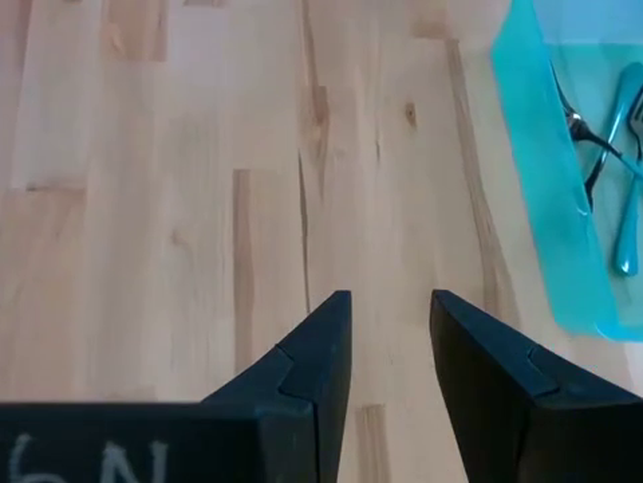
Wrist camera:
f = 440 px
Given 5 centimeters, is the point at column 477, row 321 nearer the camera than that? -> no
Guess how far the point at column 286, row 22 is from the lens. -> Measured from the camera, the point at column 286, row 22 is 32.6 centimeters away.
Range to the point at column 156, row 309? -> The point at column 156, row 309 has a depth from the camera of 26.6 centimeters.
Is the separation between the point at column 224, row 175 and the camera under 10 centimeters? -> no
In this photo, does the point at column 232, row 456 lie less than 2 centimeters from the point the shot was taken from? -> no
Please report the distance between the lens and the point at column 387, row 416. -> The point at column 387, row 416 has a depth from the camera of 26.1 centimeters.
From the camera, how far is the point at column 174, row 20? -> In camera coordinates, the point at column 174, row 20 has a depth of 31.7 centimeters.
